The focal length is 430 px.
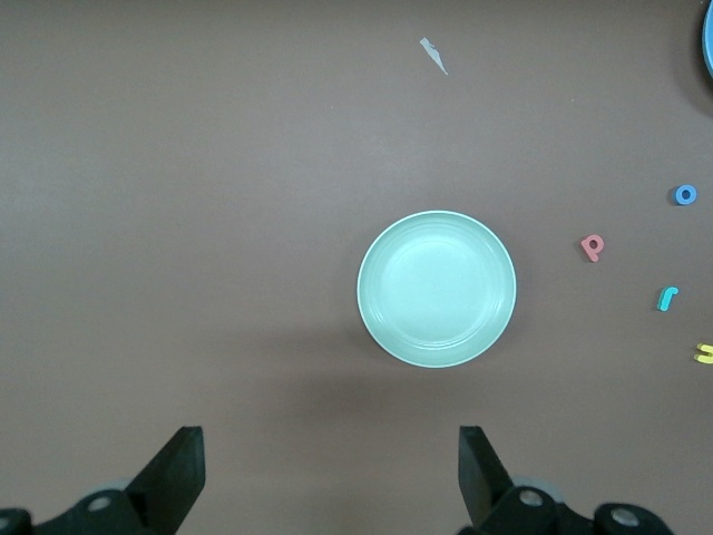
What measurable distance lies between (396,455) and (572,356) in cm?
26.9

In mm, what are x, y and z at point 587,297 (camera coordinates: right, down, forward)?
(296, 32, 557)

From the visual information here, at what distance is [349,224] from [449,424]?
298mm

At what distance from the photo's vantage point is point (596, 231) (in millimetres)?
550

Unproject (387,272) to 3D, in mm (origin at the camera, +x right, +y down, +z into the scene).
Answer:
(35, 0, 554)

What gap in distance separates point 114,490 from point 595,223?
1.912 ft

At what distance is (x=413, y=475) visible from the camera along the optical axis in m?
0.585

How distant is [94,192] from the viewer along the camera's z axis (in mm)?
568

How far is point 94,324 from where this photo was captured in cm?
58.4

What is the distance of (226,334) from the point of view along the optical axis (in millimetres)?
578

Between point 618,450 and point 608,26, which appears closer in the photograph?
point 608,26

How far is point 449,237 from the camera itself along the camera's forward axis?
0.548 m

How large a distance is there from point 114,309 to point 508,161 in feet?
1.826

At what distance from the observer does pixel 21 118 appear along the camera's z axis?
56.3 cm

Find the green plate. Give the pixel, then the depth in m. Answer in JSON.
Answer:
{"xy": [437, 289], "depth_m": 0.556}

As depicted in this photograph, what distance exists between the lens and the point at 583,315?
0.559 metres
